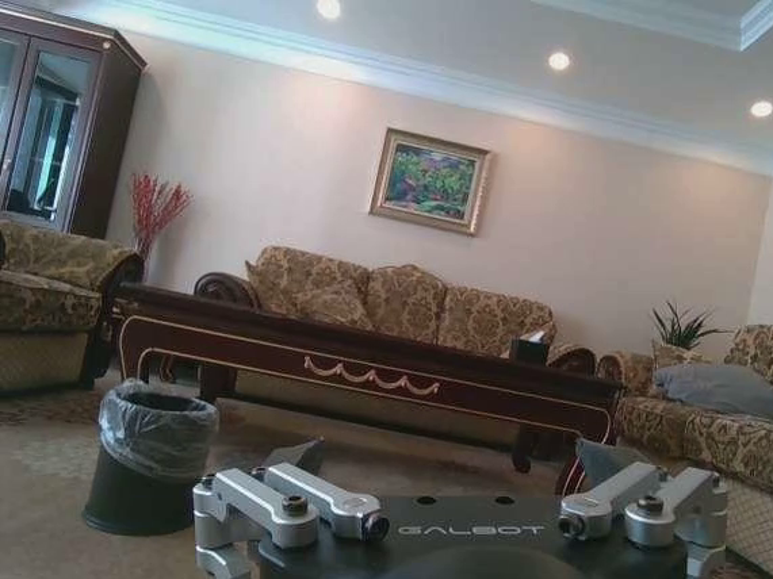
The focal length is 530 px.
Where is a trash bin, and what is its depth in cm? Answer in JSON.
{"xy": [155, 433], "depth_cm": 107.9}
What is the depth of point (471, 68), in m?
3.821
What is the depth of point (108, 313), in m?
2.362
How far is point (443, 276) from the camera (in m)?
3.898
